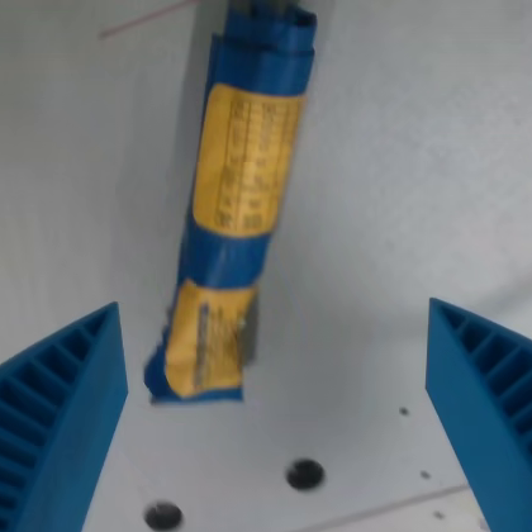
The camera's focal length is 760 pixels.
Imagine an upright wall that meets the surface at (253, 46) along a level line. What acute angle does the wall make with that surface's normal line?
36 degrees.
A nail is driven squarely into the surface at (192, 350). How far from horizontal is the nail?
78 degrees.
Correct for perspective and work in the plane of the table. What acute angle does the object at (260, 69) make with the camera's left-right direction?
79 degrees.
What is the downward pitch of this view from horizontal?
68 degrees.
